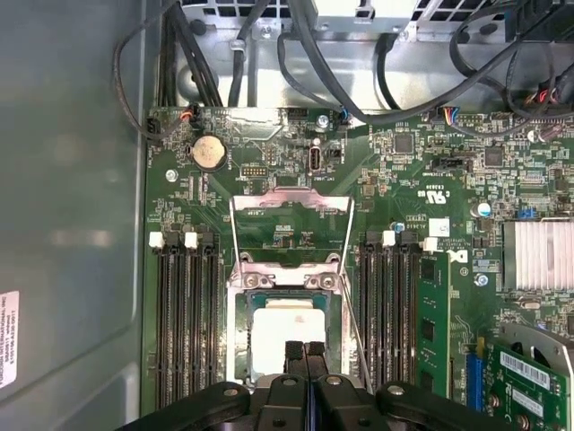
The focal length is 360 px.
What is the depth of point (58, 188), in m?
0.138
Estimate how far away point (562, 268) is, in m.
0.211
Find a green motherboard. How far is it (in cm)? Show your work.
Location: (433, 193)
Edges: (144, 261), (504, 261)
Size in pixels = 504 - 144 = 360 px
Actual size ≈ 22.5 cm
Distance from the camera = focal length · actual size / size in pixels = 360 · 22.5 / 360 = 22.5 cm
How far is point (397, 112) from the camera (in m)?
0.217
